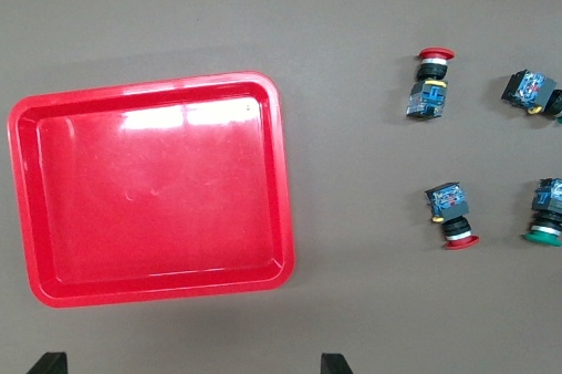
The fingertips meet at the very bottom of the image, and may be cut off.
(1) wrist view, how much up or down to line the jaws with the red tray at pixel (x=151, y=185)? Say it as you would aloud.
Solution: five centimetres up
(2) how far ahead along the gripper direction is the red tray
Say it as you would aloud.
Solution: thirty-nine centimetres
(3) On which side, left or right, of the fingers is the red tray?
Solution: left
